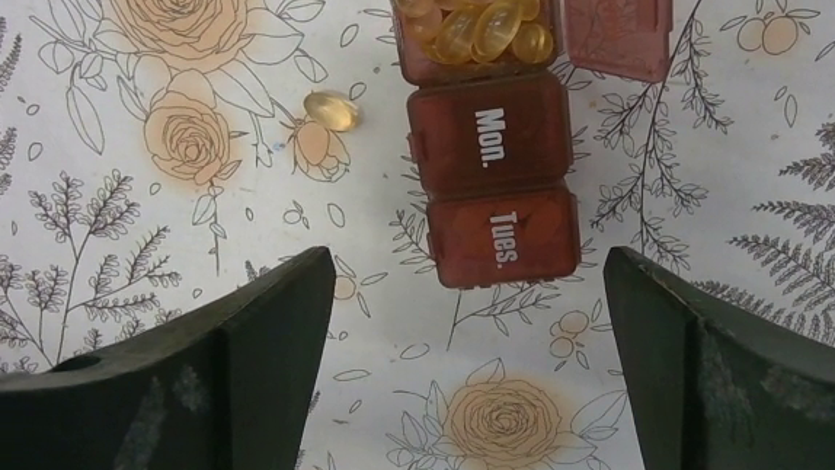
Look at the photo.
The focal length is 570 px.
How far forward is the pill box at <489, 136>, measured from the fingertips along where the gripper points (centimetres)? 2.0 centimetres
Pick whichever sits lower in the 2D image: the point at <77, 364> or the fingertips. The point at <77, 364>
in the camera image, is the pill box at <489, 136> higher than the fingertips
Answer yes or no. Yes
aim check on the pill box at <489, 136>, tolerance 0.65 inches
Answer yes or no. No
